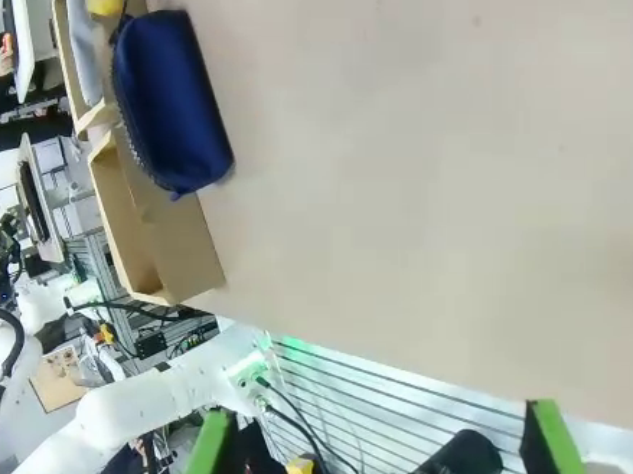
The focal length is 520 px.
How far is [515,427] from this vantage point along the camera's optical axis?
1.786 feet

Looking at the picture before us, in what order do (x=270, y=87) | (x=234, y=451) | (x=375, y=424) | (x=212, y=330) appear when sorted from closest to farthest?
1. (x=234, y=451)
2. (x=270, y=87)
3. (x=375, y=424)
4. (x=212, y=330)

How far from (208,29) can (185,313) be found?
7.857ft

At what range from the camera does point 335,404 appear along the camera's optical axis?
866 mm

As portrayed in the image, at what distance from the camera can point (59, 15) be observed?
723mm

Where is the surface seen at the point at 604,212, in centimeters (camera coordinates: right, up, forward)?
(15.9, 1.6, 25.6)

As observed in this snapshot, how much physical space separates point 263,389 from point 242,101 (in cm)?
65.1

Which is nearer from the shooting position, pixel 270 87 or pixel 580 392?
pixel 580 392

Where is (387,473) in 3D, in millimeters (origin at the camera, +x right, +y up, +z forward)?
(116, -396, 800)

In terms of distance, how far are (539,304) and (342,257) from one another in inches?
7.76

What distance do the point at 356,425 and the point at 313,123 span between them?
0.578m

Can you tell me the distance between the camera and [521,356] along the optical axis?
1.099 feet

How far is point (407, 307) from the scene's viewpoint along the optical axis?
16.40 inches

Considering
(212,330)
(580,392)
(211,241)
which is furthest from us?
(212,330)

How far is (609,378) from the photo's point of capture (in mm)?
280

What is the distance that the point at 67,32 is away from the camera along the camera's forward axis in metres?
0.740

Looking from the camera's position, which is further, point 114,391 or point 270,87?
point 114,391

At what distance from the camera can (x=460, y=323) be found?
14.68 inches

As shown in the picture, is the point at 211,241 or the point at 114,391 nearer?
the point at 211,241

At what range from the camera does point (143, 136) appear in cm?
53.7

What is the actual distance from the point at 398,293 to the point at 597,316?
17.5cm

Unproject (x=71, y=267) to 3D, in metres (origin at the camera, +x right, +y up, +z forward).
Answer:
(-1.460, -0.156, 2.847)

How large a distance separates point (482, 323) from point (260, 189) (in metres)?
0.281
